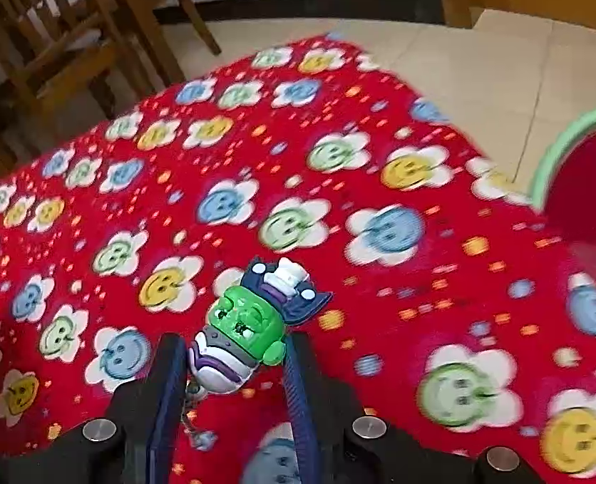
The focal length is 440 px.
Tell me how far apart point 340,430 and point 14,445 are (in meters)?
0.197

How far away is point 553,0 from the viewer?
126.6 centimetres

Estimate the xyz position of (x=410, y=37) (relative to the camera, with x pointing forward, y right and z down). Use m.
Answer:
(1.460, 0.434, -0.739)

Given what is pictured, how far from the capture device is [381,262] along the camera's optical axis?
202 mm

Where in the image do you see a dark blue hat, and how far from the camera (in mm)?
(265, 280), 130 mm

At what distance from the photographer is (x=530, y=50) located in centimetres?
124.7

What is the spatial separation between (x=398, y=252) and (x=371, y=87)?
0.151 m

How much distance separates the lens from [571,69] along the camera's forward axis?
3.723 ft

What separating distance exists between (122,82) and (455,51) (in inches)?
57.13

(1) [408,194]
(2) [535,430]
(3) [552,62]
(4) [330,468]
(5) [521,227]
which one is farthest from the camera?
(3) [552,62]

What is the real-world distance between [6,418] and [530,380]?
0.257 meters

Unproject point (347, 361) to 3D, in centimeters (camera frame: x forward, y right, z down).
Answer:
(17.4, 2.1, 4.8)

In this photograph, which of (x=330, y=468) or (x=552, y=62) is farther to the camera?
(x=552, y=62)

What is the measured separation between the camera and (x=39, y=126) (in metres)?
1.032

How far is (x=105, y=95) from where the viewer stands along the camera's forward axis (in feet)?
5.247

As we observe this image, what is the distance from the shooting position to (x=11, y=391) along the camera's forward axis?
204mm

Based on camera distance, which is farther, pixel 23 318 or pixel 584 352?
pixel 23 318

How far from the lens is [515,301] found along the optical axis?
0.169 meters
